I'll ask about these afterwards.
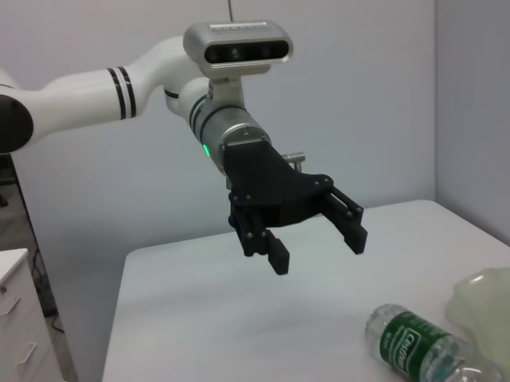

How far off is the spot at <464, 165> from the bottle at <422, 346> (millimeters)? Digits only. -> 491
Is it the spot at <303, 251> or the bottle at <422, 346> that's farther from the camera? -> spot at <303, 251>
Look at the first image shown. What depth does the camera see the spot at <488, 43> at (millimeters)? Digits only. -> 741
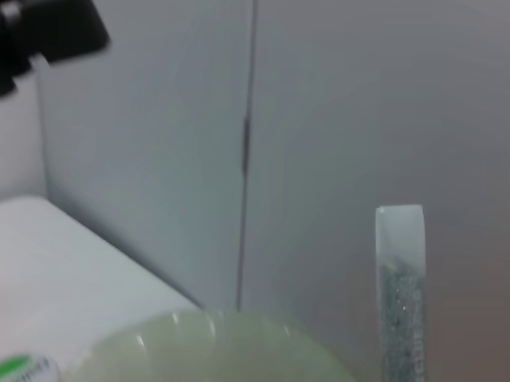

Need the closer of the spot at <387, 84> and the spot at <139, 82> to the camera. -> spot at <387, 84>
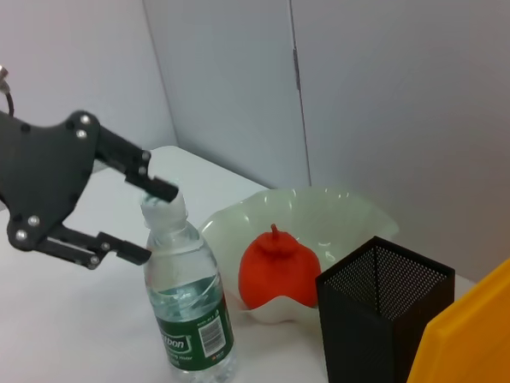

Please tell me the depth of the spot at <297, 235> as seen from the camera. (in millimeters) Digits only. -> 617
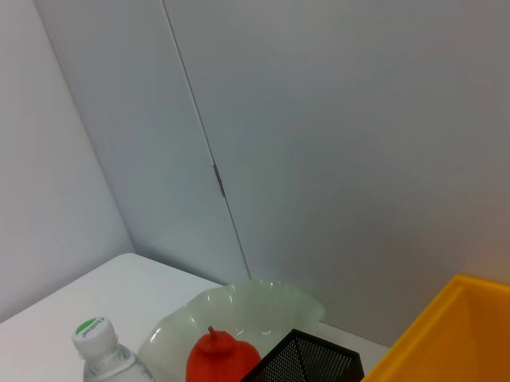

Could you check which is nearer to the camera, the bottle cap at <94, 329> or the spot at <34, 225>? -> bottle cap at <94, 329>
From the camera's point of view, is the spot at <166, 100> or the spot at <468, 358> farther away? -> spot at <166, 100>
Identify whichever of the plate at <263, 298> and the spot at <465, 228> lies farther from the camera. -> plate at <263, 298>
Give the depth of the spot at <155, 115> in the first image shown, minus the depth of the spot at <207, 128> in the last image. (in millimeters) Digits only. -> 254
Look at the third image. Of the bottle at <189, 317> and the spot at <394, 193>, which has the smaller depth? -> bottle at <189, 317>
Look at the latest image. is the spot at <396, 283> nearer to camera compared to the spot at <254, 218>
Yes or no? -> yes
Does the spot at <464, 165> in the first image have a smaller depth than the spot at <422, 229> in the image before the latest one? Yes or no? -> no
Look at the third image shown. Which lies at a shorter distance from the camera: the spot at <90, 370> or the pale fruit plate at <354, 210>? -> spot at <90, 370>
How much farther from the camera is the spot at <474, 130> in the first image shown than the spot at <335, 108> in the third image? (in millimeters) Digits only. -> 240
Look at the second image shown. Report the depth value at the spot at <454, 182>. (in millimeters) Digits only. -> 363
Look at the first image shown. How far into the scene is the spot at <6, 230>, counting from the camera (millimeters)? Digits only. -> 2677
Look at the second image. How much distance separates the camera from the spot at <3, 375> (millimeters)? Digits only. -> 245
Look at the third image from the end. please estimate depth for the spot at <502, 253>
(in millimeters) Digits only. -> 351
